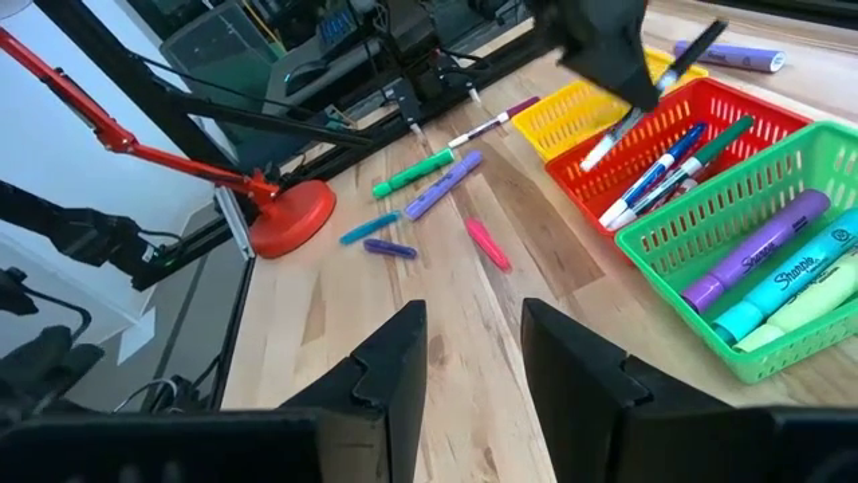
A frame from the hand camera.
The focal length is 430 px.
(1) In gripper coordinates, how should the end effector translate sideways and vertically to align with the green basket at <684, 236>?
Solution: 16.1 cm to the right, 4.7 cm down
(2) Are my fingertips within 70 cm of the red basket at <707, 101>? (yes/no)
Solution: yes
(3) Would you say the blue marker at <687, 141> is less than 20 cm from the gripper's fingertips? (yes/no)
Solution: no
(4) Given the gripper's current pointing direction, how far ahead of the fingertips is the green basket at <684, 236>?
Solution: ~18.5 cm
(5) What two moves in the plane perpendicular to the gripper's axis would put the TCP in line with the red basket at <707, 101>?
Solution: 21.6 cm to the right, 3.9 cm up
